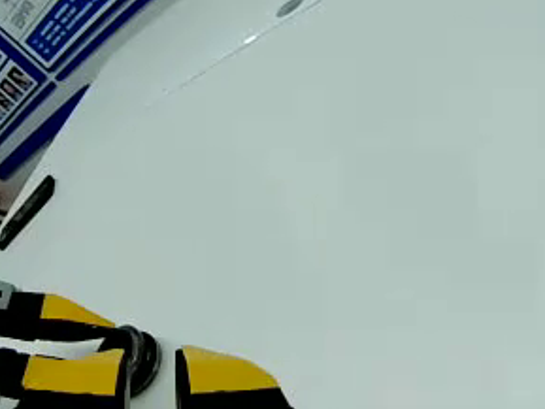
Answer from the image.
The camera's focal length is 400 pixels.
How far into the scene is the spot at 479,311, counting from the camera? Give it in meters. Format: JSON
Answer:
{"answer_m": 0.135}
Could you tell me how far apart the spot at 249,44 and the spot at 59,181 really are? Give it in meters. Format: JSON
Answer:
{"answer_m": 0.390}
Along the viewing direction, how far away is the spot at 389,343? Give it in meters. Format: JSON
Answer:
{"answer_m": 0.151}
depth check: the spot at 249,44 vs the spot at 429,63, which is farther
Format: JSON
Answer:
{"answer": "spot at 249,44"}
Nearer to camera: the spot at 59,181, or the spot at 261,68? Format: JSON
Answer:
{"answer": "spot at 261,68"}
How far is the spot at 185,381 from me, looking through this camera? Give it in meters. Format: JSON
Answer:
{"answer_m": 0.092}
